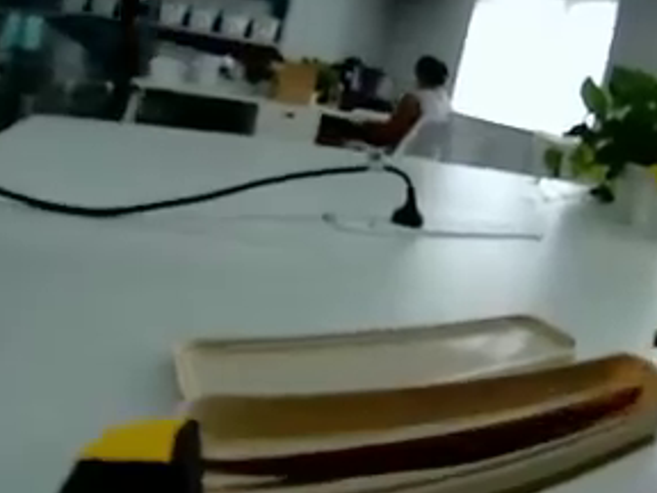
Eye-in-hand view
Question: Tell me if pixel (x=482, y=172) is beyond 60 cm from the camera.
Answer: Yes

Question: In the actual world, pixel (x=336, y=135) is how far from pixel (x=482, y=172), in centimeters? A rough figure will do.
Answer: Around 230 cm

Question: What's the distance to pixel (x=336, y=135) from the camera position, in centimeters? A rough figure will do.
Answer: Around 338 cm

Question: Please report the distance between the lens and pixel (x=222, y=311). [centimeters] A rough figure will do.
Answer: Around 28 cm

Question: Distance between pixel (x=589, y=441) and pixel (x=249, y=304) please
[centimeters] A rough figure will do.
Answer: Around 20 cm

